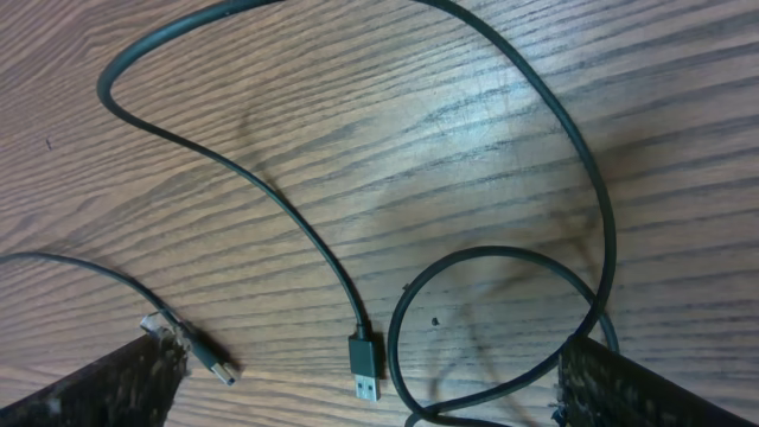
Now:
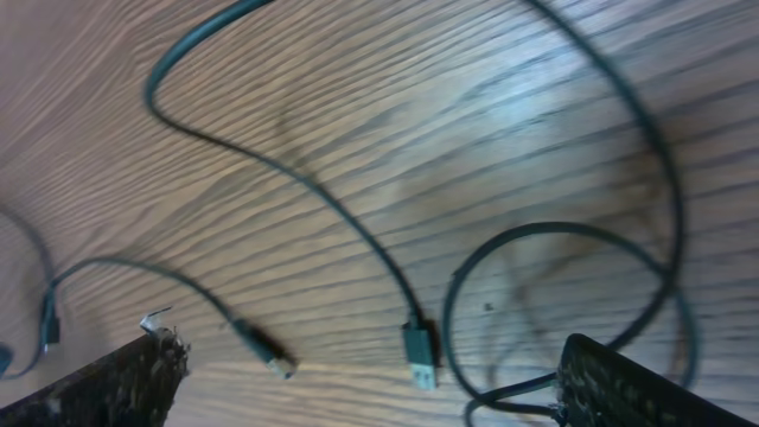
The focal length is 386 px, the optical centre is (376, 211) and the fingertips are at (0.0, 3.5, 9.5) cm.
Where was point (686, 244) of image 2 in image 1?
[614, 272]
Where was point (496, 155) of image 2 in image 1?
[452, 177]
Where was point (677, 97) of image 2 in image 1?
[614, 140]
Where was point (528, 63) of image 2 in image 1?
[487, 93]
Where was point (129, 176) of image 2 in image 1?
[71, 163]
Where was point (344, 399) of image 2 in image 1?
[286, 407]
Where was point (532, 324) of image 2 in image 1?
[475, 340]
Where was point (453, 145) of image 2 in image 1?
[413, 163]
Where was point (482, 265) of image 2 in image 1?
[432, 281]
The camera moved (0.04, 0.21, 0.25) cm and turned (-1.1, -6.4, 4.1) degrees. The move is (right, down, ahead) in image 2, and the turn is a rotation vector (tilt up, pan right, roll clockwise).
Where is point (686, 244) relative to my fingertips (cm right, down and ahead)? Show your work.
Same point in image 1: (614, 272)
Lens distortion: small
Without the rotation = (614, 272) rotated by (1.1, 6.4, -4.1) degrees = (681, 249)
Disparity in x = 681 − 686 = -5 px, too small to triangulate
Depth ≈ 12.8 cm
Right of the camera = (x − centre x) × depth ÷ focal length = (686 − 376) × 12.8 ÷ 386 = 10.3 cm
Down from the camera = (y − centre y) × depth ÷ focal length = (244 − 211) × 12.8 ÷ 386 = 1.1 cm
Offset = (right, down, depth) − fingertips = (10.3, 1.1, 12.8) − (0.0, 3.5, 9.5) = (10.3, -2.4, 3.3) cm
Between the fingers? no
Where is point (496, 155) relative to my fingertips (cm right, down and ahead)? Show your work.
Same point in image 1: (452, 177)
Lens distortion: small
Without the rotation = (452, 177) rotated by (1.1, 6.4, -4.1) degrees = (495, 161)
Disparity in y = 161 − 155 = 6 px, too small to triangulate
Depth ≈ 14.9 cm
Right of the camera = (x − centre x) × depth ÷ focal length = (496 − 376) × 14.9 ÷ 386 = 4.6 cm
Down from the camera = (y − centre y) × depth ÷ focal length = (155 − 211) × 14.9 ÷ 386 = -2.2 cm
Offset = (right, down, depth) − fingertips = (4.6, -2.2, 14.9) − (0.0, 3.5, 9.5) = (4.6, -5.7, 5.4) cm
Between the fingers? no
